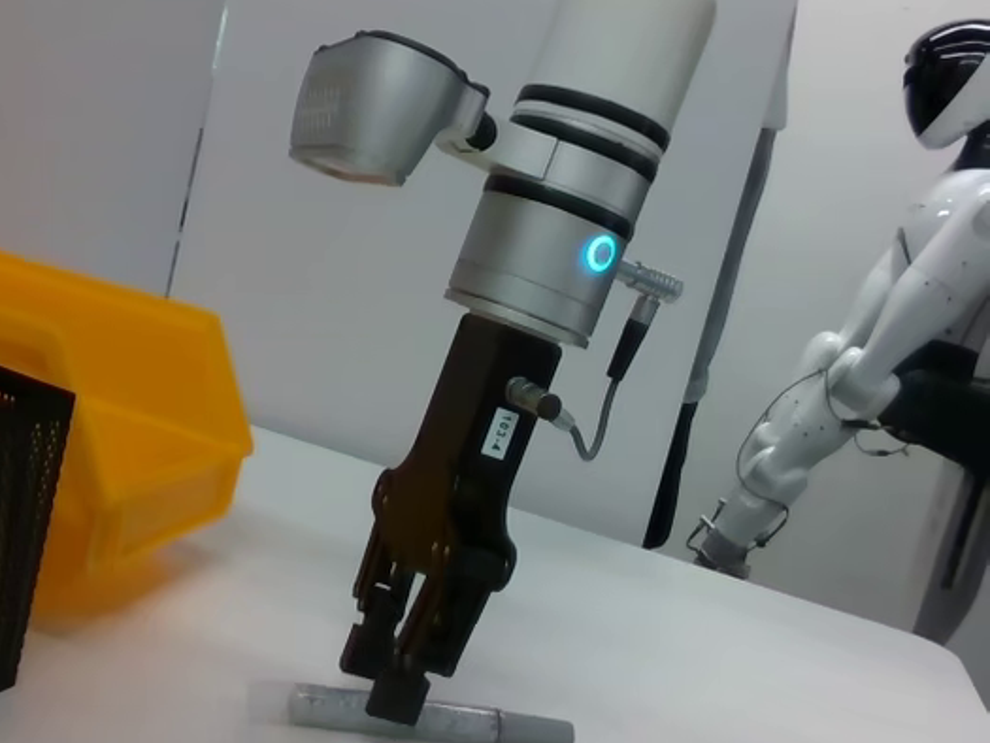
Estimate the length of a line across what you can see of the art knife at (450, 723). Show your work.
Physical size ≈ 11.6 cm
Edge pixels: (287, 702), (573, 740)
Size in the image = √((573 - 287)² + (740 - 702)²) = 289 px
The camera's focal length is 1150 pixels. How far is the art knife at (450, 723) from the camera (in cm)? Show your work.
Depth = focal length · physical size / size in the image = 1150 · 11.6 / 289 = 46.2 cm
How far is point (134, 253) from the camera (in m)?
0.856
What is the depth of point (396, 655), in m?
0.415
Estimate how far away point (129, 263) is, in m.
0.856
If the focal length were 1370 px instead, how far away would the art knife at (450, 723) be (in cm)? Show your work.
Depth = focal length · physical size / size in the image = 1370 · 11.6 / 289 = 55.0 cm
